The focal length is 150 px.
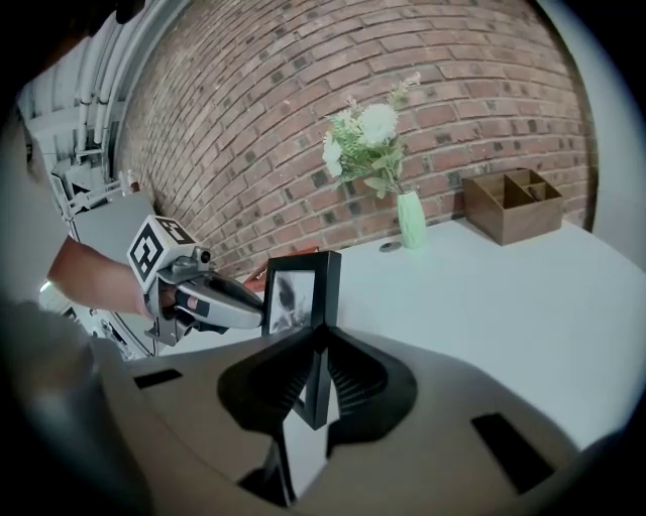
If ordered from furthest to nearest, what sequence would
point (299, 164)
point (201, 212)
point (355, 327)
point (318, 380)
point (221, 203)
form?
point (201, 212)
point (221, 203)
point (299, 164)
point (355, 327)
point (318, 380)

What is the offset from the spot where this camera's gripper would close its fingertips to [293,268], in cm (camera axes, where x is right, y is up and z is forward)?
(-2.1, 4.2, 3.0)

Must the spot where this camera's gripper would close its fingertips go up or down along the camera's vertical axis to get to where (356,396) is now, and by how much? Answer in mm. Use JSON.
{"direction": "down", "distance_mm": 28}

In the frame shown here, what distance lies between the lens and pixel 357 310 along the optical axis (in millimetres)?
240

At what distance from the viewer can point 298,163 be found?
403 mm

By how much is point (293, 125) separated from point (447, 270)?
513 mm

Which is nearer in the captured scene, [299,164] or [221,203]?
[299,164]

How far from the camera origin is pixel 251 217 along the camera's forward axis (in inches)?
21.06

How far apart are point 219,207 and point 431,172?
0.755 metres

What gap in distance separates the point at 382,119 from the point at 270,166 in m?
0.355

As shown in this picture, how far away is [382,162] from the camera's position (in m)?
0.242

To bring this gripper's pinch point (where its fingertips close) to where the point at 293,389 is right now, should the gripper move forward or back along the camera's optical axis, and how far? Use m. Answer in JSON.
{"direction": "back", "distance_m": 0.026}

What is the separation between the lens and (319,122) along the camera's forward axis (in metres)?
0.333

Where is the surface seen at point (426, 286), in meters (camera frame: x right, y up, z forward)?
(0.166, -0.050, 0.218)

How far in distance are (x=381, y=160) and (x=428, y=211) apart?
23.6 centimetres

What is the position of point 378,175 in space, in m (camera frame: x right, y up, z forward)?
(0.112, 0.166, 0.285)

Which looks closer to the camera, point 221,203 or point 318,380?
point 318,380

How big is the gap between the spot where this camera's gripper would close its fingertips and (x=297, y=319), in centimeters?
2.9

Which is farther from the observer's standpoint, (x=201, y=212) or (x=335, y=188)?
(x=201, y=212)

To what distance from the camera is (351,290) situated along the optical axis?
11.57 inches

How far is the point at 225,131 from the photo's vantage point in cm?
39.1

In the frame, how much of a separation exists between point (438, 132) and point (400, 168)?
0.185m

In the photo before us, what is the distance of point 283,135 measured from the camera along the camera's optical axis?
370 mm

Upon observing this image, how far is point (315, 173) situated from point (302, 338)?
42.7cm

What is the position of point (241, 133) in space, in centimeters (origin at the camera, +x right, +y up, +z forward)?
(-27.1, 40.5, 38.7)

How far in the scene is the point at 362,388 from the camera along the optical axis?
69mm

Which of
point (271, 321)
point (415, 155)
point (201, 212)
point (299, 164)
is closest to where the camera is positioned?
point (271, 321)
